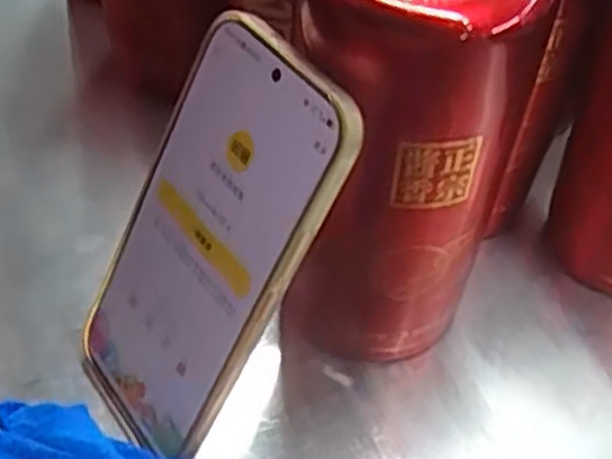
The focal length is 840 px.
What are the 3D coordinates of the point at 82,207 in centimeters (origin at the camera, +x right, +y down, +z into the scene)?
(-11.1, -1.1, 42.1)

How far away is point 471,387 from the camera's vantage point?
351 millimetres

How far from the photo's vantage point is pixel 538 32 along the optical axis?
25.9 centimetres

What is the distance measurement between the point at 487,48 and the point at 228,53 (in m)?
0.09

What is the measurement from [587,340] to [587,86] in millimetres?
111

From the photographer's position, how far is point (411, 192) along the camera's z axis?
0.927 feet

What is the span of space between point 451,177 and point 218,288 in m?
0.09

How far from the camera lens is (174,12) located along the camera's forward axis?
45.1 centimetres

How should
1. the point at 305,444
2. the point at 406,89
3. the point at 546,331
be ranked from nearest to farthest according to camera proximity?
the point at 406,89
the point at 305,444
the point at 546,331

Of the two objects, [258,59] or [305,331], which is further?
[305,331]

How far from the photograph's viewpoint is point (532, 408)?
343mm

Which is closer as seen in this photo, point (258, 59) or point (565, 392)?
point (258, 59)

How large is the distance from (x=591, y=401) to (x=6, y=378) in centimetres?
24.2

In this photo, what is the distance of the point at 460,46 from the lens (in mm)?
248

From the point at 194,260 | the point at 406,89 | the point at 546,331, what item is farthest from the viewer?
the point at 546,331

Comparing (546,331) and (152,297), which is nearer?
(152,297)

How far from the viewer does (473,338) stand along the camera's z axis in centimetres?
37.1

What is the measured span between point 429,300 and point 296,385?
0.07 m

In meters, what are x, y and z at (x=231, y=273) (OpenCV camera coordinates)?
(-0.025, 0.015, 0.286)

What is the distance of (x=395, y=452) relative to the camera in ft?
1.08

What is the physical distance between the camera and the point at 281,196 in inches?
10.53

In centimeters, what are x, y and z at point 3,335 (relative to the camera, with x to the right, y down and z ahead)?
(-13.0, 4.6, 36.4)
